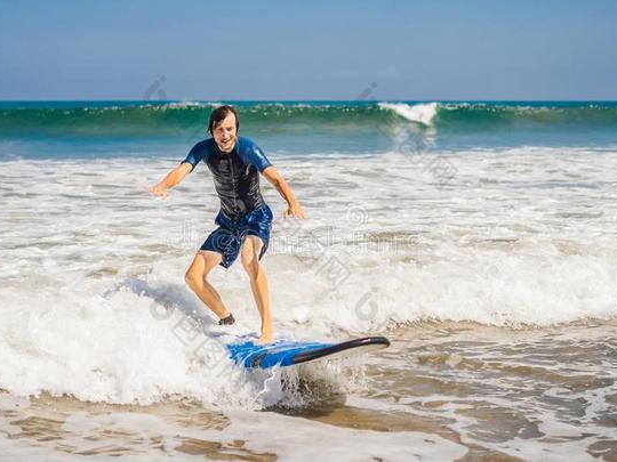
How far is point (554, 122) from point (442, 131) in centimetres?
1018

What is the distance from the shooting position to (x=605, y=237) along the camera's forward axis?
30.0 ft

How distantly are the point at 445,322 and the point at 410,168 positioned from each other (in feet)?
32.1

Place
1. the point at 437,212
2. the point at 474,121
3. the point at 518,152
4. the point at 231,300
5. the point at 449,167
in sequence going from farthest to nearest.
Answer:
the point at 474,121 → the point at 518,152 → the point at 449,167 → the point at 437,212 → the point at 231,300

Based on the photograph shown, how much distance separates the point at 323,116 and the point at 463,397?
3123cm

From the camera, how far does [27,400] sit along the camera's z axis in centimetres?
475

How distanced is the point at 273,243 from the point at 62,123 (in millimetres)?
25886

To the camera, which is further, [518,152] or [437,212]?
[518,152]

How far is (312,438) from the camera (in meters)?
4.16

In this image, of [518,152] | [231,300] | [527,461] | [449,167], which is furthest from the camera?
[518,152]

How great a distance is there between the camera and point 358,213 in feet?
34.8

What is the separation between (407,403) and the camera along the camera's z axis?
4.76m

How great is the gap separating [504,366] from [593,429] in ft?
4.09

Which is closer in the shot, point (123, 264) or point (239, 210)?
point (239, 210)

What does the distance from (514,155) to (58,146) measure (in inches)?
532

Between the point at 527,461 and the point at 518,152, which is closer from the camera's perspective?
the point at 527,461

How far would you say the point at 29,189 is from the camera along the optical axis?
1221cm

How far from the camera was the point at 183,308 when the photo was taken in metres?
6.03

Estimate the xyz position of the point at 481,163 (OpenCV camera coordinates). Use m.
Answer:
(4.16, -1.62, 18.34)

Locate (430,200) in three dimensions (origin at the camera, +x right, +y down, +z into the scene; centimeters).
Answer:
(191, -48, 1198)

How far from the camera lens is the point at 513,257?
8.24 meters

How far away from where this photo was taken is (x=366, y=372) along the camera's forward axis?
5.35 metres

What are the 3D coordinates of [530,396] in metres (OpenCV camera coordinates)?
(1.42, 1.06, 4.89)
